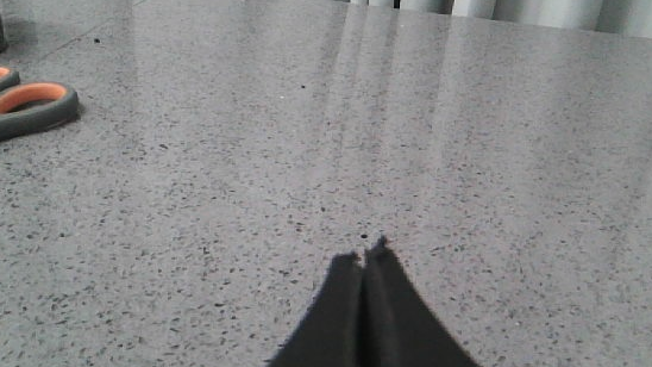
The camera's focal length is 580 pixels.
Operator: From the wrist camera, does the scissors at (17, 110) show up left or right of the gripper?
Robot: left
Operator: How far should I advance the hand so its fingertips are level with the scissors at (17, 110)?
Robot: 220 millimeters
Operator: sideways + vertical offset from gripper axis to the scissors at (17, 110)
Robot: left by 194 millimeters; down by 32 millimeters
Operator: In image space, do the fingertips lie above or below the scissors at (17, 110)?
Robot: below
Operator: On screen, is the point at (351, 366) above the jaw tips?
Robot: no
